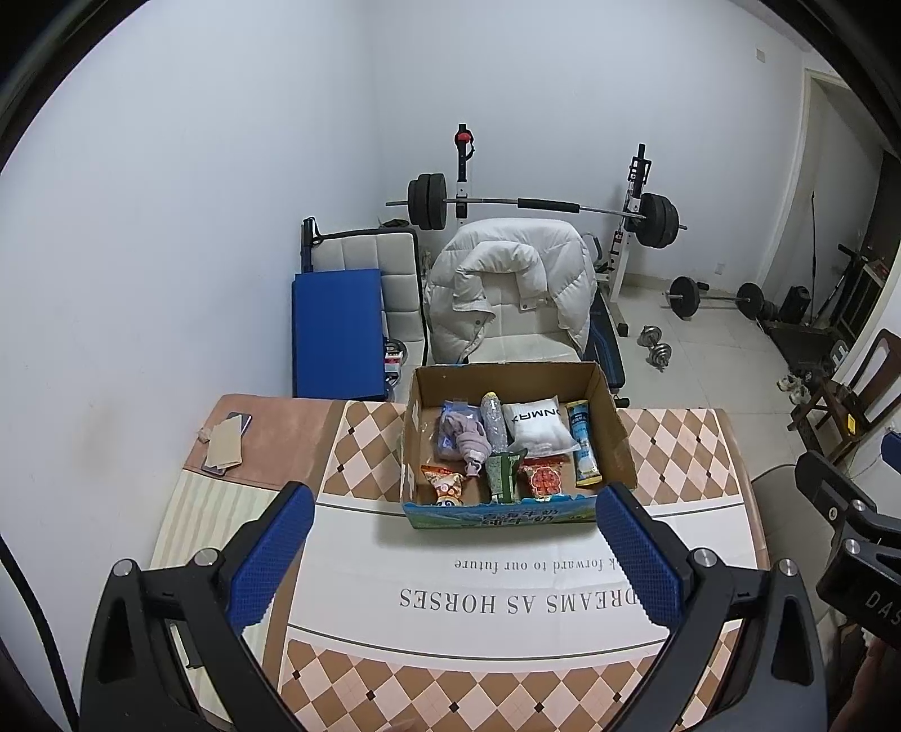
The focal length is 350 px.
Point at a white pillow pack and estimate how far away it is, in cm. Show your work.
Pixel: (535, 425)
Edges: (509, 432), (564, 424)
Apparent size = √((564 − 509)² + (432 − 424)²) = 56 px
Actual size ≈ 9.2 cm
Depth = focal length × actual size ÷ apparent size = 350 × 9.2 ÷ 56 = 57.5 cm
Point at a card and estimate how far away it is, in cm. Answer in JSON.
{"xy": [226, 442], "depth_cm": 59.6}
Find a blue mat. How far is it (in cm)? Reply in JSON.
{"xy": [338, 333], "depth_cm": 103.4}
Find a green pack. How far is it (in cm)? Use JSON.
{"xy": [504, 476], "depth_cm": 50.2}
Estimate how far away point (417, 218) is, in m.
1.597
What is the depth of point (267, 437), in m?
0.620
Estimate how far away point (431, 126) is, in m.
1.529
